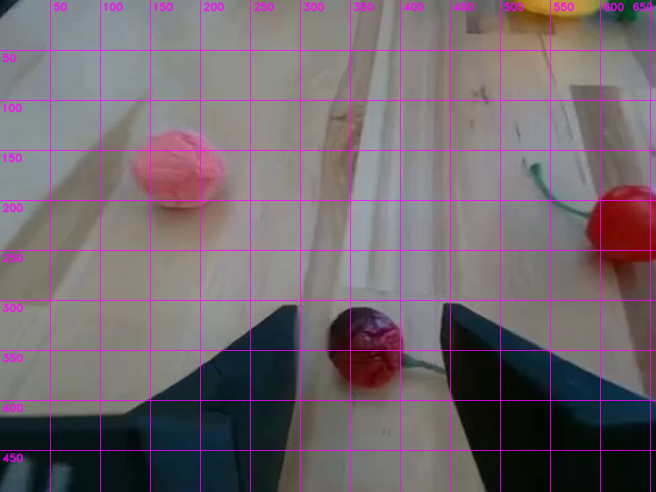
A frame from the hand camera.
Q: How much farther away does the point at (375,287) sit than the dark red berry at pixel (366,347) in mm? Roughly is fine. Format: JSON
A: {"value_mm": 27}
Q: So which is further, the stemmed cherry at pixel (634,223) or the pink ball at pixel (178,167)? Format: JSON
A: {"value": "pink ball"}
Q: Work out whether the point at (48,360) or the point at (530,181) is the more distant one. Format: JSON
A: {"value": "point at (530,181)"}
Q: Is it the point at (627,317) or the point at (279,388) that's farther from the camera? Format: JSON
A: {"value": "point at (627,317)"}
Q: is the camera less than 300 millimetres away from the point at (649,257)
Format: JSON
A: {"value": true}
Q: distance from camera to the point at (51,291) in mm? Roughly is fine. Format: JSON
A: {"value_mm": 150}
